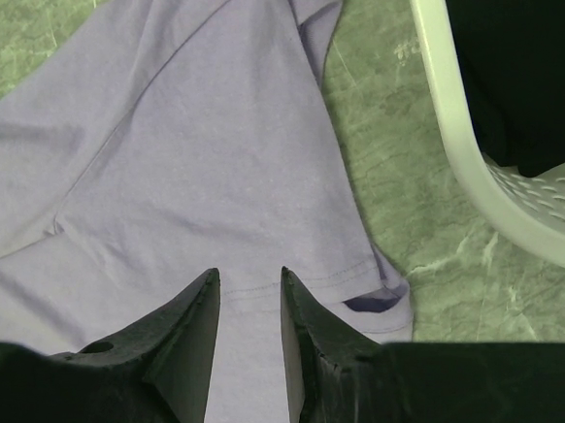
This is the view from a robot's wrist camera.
> how much further forward from the gripper tips to the white perforated plastic basket at pixel (524, 208)
Roughly is fine. Use a full sentence.
Along where the gripper points, the separation between its tips and the white perforated plastic basket at pixel (524, 208) is 2 cm.
> gripper to the white perforated plastic basket at pixel (524, 208): go left or go right? Use a full sentence.
To reach the white perforated plastic basket at pixel (524, 208), the hand has to go right.
